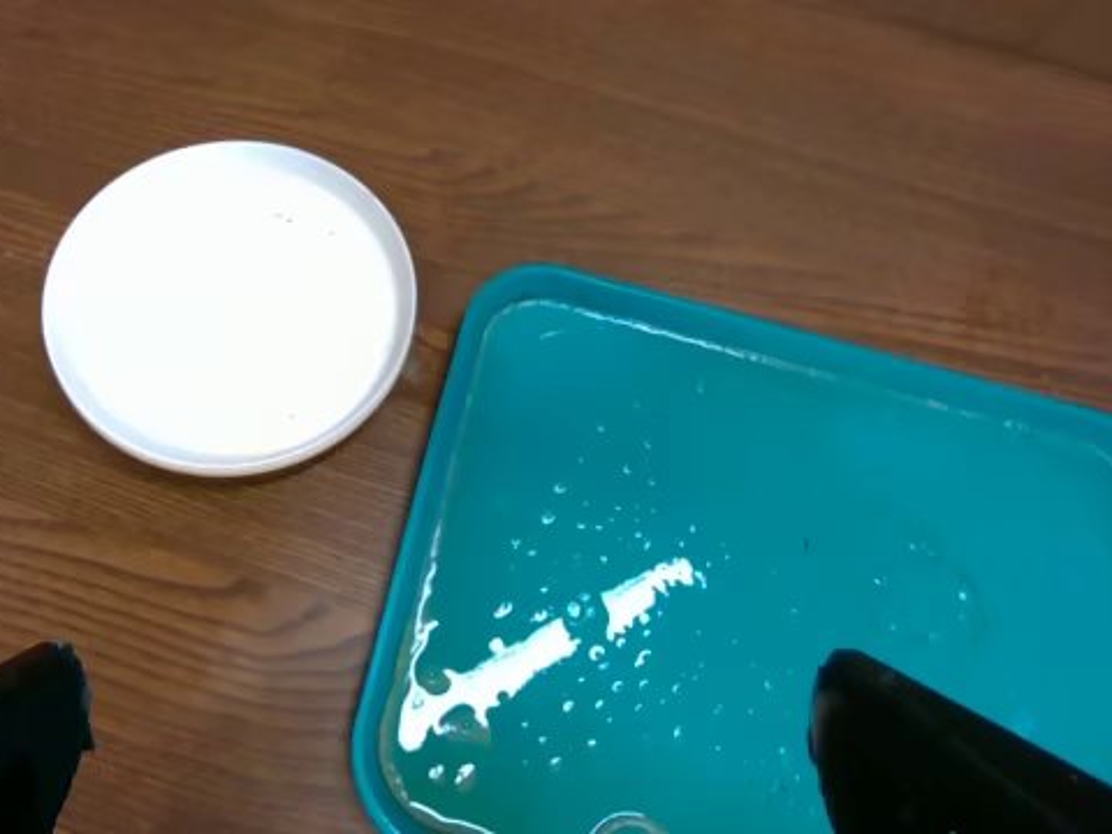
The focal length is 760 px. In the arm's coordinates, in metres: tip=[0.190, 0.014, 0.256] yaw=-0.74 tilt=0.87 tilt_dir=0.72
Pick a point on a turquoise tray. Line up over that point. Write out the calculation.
Turquoise tray: pixel (733, 496)
Where the gripper would land: (371, 725)
Offset right in the picture ~ 0.185 m
Offset up in the picture ~ 0.113 m
Picture right, in the arm's axes = (cos(yaw), sin(yaw)) = (cos(-0.74), sin(-0.74)) = (0.738, -0.674)
Picture up, in the arm's axes = (-sin(yaw), cos(yaw)) = (0.674, 0.738)
Move = offset right * picture right + offset up * picture up = 0.185 * (0.738, -0.674) + 0.113 * (0.674, 0.738) = (0.213, -0.041) m
New position = tip + move = (0.190, 0.014) + (0.213, -0.041) = (0.403, -0.027) m
Distance to move = sqrt(0.213**2 + (-0.041)**2) = 0.217 m
Lined up before the move (within 0.02 m)? 0.217 >= 0.02, so no
